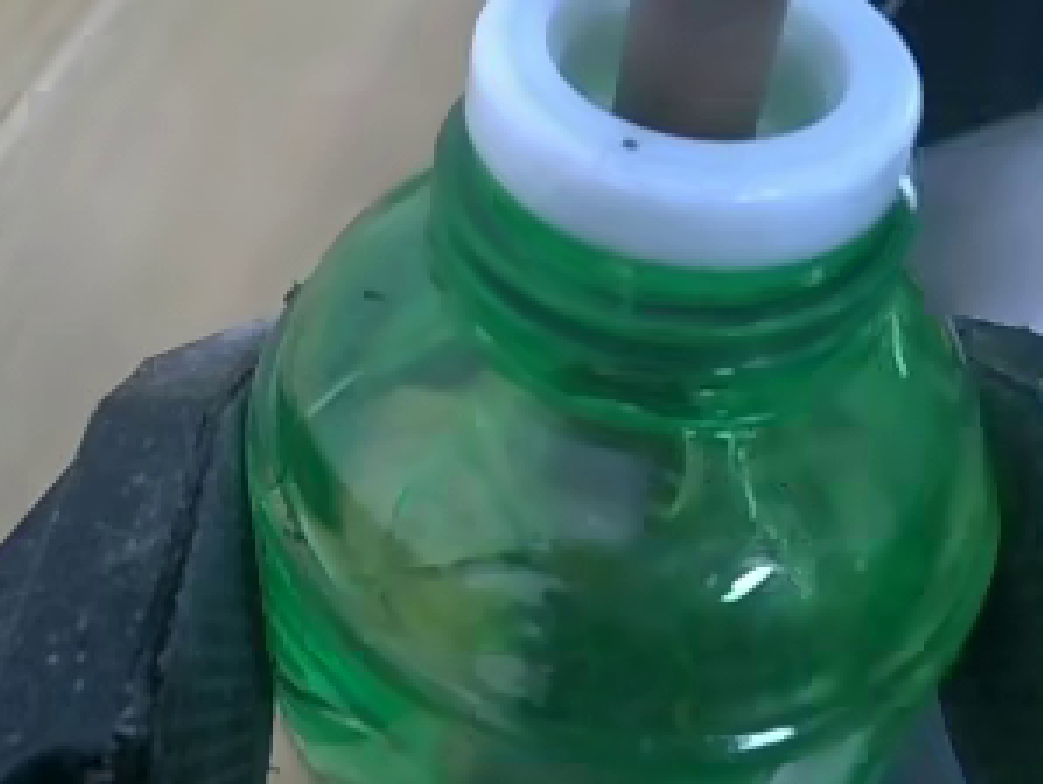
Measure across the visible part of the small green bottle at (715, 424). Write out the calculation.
Real size ~ 4.0 cm
Edges: (255, 509), (968, 378)
Size in pixels = sqrt((968 - 255)**2 + (509 - 378)**2) = 725 px
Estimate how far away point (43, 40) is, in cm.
24.1
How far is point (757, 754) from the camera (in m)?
0.07
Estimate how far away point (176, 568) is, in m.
0.07
